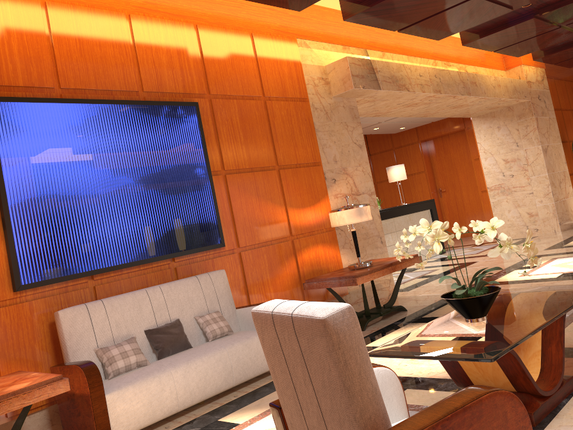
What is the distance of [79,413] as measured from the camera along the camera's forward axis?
3815mm

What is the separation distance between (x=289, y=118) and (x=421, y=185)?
9.10 meters

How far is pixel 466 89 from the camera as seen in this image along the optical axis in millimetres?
9485

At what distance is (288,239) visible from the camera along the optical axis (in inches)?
249

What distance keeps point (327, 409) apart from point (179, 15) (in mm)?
4839

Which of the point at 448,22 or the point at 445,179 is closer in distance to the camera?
the point at 448,22

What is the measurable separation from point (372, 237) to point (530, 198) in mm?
5902

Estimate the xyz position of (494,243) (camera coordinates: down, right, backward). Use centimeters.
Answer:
(59, 431, -1185)

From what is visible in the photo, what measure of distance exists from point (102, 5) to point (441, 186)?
11.5 metres

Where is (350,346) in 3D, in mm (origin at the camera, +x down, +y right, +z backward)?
(381, 188, -1681)

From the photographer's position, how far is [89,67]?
483 cm

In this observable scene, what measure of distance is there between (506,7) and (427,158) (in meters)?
8.33

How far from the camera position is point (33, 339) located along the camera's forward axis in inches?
165

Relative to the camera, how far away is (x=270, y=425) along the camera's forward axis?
3680 millimetres

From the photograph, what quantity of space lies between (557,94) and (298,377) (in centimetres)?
1415

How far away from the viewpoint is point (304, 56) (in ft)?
23.2

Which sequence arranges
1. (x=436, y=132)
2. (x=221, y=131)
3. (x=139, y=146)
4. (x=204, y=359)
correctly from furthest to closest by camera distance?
1. (x=436, y=132)
2. (x=221, y=131)
3. (x=139, y=146)
4. (x=204, y=359)

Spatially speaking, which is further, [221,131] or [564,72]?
[564,72]

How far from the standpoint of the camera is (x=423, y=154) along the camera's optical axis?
1486 centimetres

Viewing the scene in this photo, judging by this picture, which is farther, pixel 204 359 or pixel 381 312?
pixel 381 312

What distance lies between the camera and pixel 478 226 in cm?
326

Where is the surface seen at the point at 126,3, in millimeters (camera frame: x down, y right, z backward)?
(-1987, -1506, -5238)

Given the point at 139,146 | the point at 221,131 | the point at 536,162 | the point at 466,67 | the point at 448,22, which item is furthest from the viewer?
the point at 536,162
